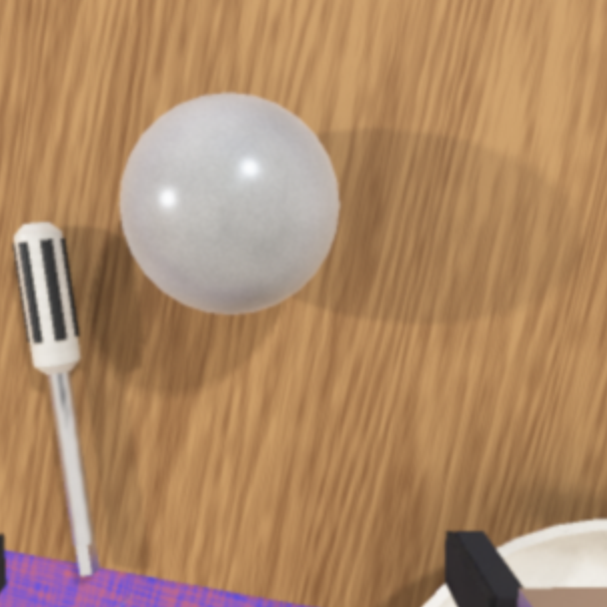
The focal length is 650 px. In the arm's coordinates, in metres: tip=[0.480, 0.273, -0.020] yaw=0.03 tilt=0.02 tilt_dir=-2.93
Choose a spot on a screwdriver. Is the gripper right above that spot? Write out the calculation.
Screwdriver: pixel (57, 359)
Spot straight below the gripper: (248, 436)
Gap right in the image ≈ -0.054 m
Gap up in the image ≈ 0.028 m
Image right, in the arm's axes = (cos(yaw), sin(yaw)) = (cos(0.03), sin(0.03)) = (1.000, 0.030)
Image up, in the arm's axes = (-sin(yaw), cos(yaw)) = (-0.030, 1.000)
Move = gap right × image right + gap up × image up = -0.054 × (1.000, 0.030) + 0.028 × (-0.030, 1.000) = (-0.055, 0.026) m
Goal = tip + move = (0.480, 0.273) + (-0.055, 0.026) = (0.425, 0.299) m
Length of the move = √((-0.055)² + 0.026²) = 0.061 m
Lined up (within 0.02 m)? 0.061 ≥ 0.02, so no
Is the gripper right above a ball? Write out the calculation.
Ball: pixel (229, 203)
Spot straight below the gripper: (248, 436)
Gap right in the image ≈ 0.000 m
Gap up in the image ≈ 0.070 m
Image right, in the arm's axes = (cos(yaw), sin(yaw)) = (cos(0.03), sin(0.03)) = (1.000, 0.030)
Image up, in the arm's axes = (-sin(yaw), cos(yaw)) = (-0.030, 1.000)
Move = gap right × image right + gap up × image up = 0.000 × (1.000, 0.030) + 0.070 × (-0.030, 1.000) = (-0.002, 0.070) m
Goal = tip + move = (0.480, 0.273) + (-0.002, 0.070) = (0.478, 0.343) m
Length of the move = √((-0.002)² + 0.070²) = 0.070 m
Lined up (within 0.02 m)? 0.070 ≥ 0.02, so no
